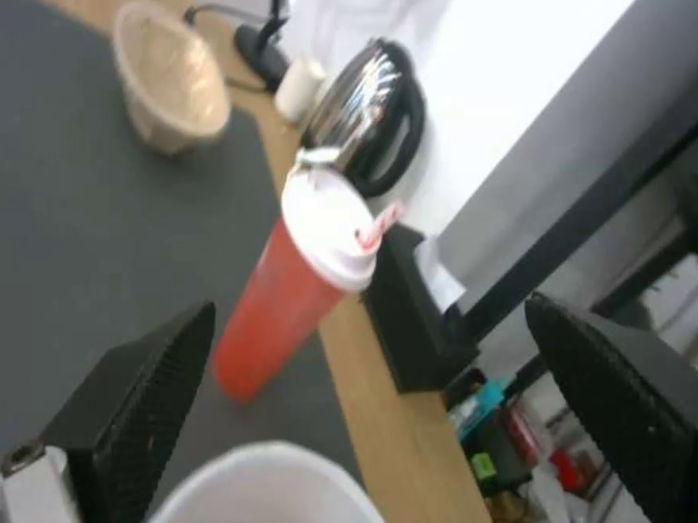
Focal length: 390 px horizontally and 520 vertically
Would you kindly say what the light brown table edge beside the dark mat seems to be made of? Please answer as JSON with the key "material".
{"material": "wood or a wood-look laminate"}

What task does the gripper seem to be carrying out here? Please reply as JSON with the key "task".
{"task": "reaching towards a red cup with a lid and straw, probably to grasp it"}

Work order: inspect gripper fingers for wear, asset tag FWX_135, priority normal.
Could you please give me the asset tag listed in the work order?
FWX_135

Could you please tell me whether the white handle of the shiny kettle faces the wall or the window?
The kettle's handle is black, not white.

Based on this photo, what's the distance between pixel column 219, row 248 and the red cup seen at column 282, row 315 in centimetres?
20.0

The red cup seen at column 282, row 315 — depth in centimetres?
32.3

